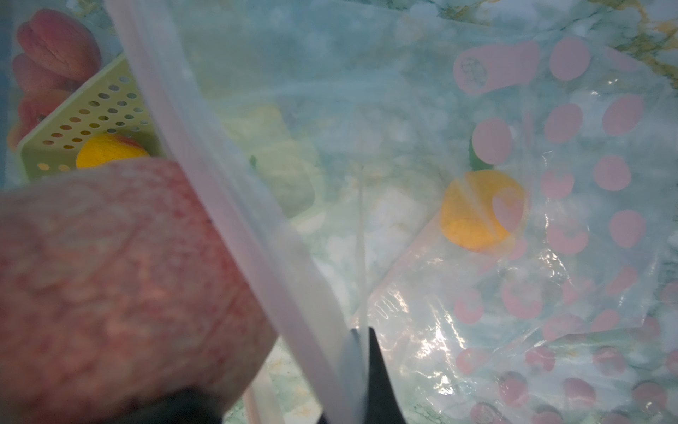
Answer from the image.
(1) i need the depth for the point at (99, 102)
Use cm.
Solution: 26 centimeters
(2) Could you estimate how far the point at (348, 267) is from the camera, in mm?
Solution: 266 millimeters
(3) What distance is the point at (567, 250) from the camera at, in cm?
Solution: 22 centimeters
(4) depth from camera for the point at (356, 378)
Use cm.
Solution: 7 centimeters
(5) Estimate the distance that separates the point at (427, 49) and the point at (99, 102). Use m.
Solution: 0.36 meters
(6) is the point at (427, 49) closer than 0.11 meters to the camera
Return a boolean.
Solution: False
